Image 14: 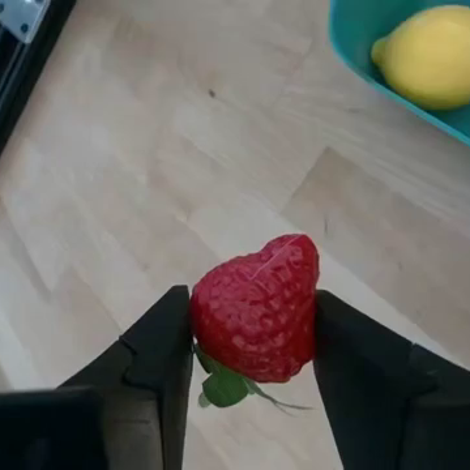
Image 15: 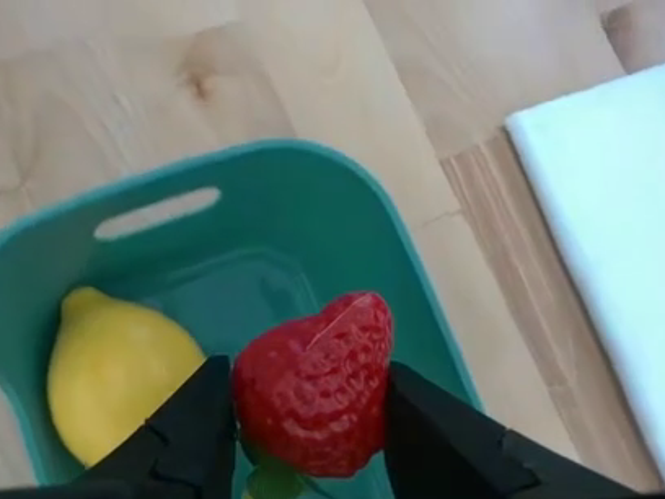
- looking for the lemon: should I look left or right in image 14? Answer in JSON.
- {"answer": "right"}
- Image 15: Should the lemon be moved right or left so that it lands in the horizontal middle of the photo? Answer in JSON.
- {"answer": "right"}
